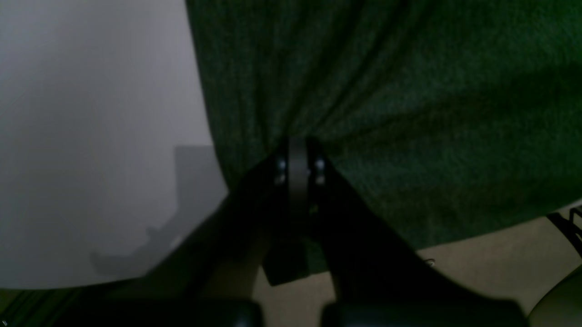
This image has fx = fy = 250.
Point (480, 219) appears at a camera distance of 4.9 in.
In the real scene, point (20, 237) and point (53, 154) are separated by 2.6 in, point to point.
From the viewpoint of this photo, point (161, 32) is 3.8 in away.
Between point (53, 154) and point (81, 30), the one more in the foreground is point (81, 30).
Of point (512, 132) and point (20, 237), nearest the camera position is point (512, 132).
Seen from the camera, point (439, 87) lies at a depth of 4.4 in.
